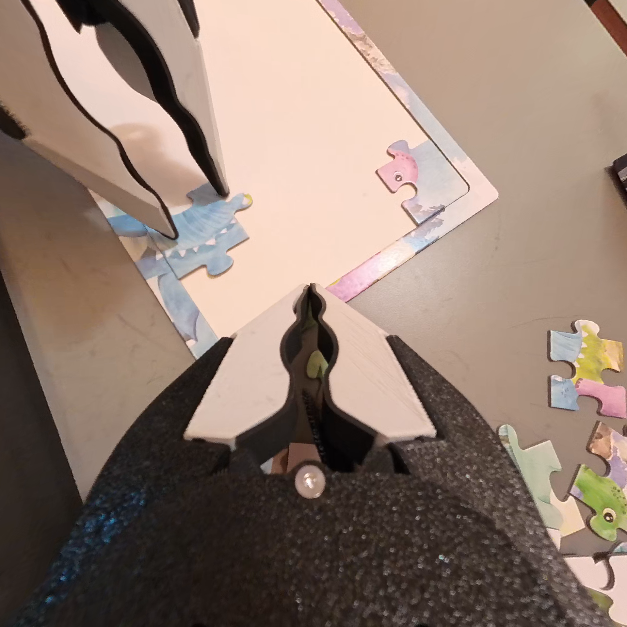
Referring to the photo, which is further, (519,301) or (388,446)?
(519,301)

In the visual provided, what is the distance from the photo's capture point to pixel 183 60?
108mm

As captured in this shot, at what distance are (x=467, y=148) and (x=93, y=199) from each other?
24.1cm

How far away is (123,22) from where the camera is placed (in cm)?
9.5

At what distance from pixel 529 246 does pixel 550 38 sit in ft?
0.580

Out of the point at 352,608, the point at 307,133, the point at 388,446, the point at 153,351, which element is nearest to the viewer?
the point at 352,608

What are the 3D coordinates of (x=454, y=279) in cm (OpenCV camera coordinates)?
(8.8, -2.1, 16.3)

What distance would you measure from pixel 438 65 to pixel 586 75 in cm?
11.6

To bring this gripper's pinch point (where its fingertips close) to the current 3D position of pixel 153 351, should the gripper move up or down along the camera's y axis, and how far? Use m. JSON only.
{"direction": "down", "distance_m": 0.036}

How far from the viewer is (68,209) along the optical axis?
0.504ft

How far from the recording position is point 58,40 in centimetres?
17.2

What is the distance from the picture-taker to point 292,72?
0.181 meters

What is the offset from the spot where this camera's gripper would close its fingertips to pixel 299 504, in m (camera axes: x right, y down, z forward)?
(-0.002, 0.051, -0.103)

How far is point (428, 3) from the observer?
0.200 meters

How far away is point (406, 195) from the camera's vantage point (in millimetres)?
172

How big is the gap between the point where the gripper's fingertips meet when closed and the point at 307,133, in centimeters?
10.6

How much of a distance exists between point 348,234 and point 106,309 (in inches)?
5.72

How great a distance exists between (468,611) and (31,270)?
8.65 inches

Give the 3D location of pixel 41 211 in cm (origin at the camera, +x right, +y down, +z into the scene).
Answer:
(-15.8, -5.9, 15.2)

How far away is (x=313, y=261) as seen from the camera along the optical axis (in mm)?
159

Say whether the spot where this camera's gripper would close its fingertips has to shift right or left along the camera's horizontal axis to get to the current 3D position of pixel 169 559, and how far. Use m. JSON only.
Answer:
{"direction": "left", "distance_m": 0.022}

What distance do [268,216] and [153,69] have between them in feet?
0.254

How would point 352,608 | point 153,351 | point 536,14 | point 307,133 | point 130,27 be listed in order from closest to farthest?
1. point 352,608
2. point 130,27
3. point 153,351
4. point 307,133
5. point 536,14

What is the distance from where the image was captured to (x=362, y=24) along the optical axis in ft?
0.630

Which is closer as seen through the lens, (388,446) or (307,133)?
(388,446)

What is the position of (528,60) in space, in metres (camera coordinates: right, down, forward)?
(0.161, -0.189, 0.197)
